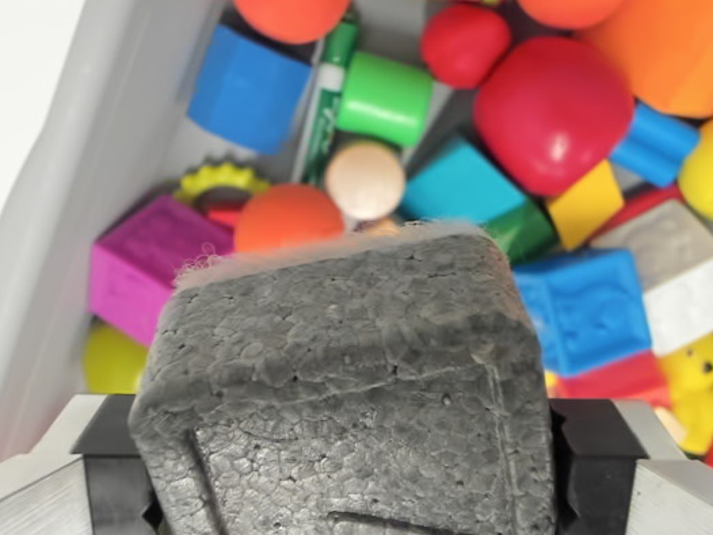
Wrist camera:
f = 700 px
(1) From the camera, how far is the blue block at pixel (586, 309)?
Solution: Roughly 35.3 cm.
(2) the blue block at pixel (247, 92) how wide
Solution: 4.9 cm
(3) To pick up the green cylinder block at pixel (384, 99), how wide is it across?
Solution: Probably around 4.4 cm.
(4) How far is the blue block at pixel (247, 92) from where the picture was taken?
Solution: The camera is 33.8 cm from the blue block at pixel (247, 92).
